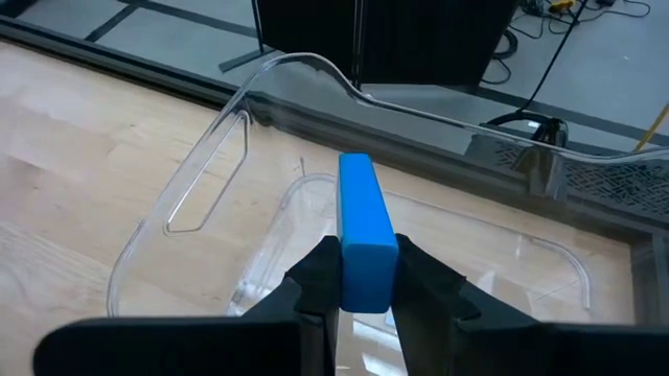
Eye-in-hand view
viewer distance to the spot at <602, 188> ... 25 centimetres
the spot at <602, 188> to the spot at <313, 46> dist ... 138 centimetres
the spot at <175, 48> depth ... 166 centimetres
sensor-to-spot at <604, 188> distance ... 25 centimetres
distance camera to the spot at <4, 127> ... 30 centimetres
